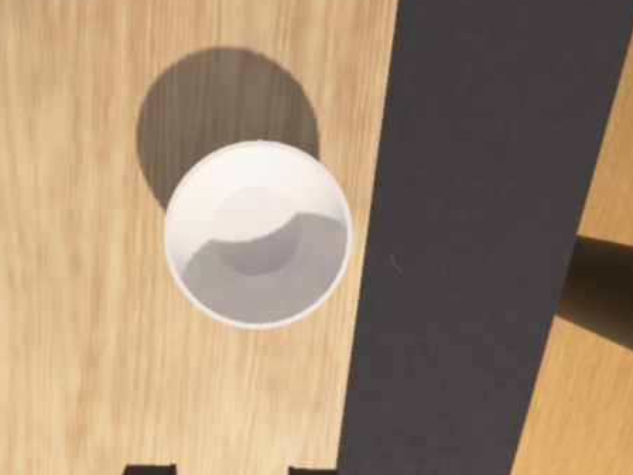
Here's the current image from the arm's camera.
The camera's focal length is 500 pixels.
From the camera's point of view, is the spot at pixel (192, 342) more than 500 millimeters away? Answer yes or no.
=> no
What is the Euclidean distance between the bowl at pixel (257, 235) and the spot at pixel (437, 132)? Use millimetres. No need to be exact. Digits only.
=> 137
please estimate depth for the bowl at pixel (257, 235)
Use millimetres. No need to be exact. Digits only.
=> 327
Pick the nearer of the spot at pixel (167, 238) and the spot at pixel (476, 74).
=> spot at pixel (167, 238)
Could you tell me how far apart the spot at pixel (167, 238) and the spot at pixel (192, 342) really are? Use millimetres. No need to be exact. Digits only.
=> 85
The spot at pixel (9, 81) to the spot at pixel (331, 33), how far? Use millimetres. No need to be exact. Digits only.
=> 194
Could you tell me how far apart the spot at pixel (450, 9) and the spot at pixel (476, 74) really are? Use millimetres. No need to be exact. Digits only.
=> 44
